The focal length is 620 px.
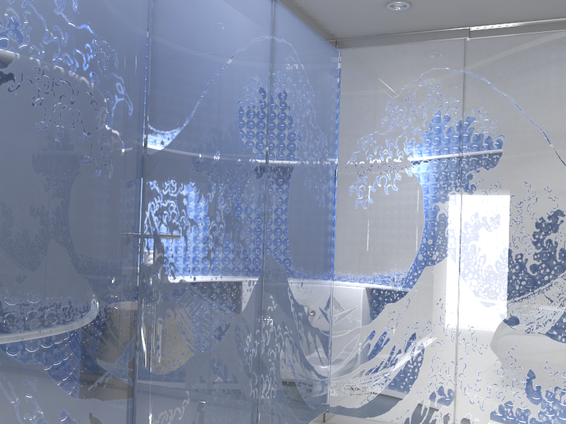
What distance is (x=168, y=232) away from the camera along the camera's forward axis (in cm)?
269

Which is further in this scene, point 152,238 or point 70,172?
point 152,238

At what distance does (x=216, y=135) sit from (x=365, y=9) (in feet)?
4.79

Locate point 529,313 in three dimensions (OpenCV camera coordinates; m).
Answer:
(1.56, 0.64, 3.84)

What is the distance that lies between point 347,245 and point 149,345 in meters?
2.06

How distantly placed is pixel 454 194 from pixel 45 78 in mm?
2760

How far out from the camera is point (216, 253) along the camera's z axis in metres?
3.06

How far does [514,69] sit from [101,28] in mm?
2709

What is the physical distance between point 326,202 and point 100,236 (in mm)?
2222

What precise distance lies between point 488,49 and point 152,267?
271 centimetres

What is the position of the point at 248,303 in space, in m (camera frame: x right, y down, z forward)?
(-0.19, 0.50, 3.37)

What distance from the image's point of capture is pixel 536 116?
3.88 m

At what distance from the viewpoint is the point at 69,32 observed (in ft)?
7.19

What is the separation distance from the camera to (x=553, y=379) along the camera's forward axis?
12.3 ft

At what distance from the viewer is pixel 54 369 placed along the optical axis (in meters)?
2.15

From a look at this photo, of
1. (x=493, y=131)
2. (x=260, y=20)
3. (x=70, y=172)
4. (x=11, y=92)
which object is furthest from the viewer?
(x=493, y=131)

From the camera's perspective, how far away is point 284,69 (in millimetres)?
3669

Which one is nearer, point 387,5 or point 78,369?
point 78,369

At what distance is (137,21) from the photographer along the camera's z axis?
2521mm

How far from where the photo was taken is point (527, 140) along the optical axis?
389cm

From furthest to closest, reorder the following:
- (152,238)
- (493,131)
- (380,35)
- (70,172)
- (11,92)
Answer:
(380,35) → (493,131) → (152,238) → (70,172) → (11,92)

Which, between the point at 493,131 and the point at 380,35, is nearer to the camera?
the point at 493,131

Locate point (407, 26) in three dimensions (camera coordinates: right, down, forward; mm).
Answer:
(829, -1238, 4096)
